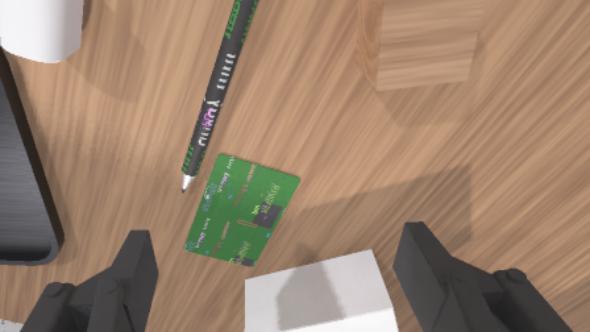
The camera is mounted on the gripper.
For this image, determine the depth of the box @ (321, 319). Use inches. 9.1
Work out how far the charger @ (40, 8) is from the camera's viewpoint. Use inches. 5.1
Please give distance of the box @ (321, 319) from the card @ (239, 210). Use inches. 3.4
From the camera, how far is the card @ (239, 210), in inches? 9.3
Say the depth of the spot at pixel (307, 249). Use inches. 10.4
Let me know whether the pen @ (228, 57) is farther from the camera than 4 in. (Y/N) Y.
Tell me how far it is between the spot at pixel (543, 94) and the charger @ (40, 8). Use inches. 9.6
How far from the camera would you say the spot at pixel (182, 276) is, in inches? 10.5
